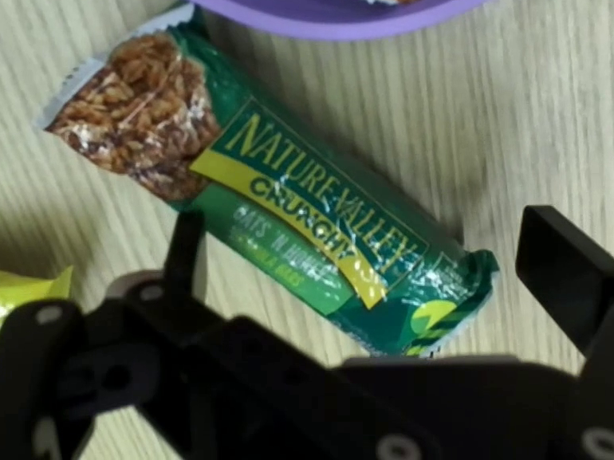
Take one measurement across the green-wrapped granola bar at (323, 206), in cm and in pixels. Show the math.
True size ~ 12.6 cm
Edges: (101, 56), (476, 309)
Size in the image = sqrt((476 - 101)**2 + (309 - 56)**2) = 452 px
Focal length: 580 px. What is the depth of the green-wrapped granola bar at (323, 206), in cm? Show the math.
Distance = focal length * true size / size in the image = 580 * 12.6 / 452 = 16.2 cm
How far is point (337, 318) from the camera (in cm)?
16.9
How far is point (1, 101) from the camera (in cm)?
17.2
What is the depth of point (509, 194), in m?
0.177
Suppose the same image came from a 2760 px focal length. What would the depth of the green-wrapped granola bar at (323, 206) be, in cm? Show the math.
Distance = focal length * true size / size in the image = 2760 * 12.6 / 452 = 76.9 cm
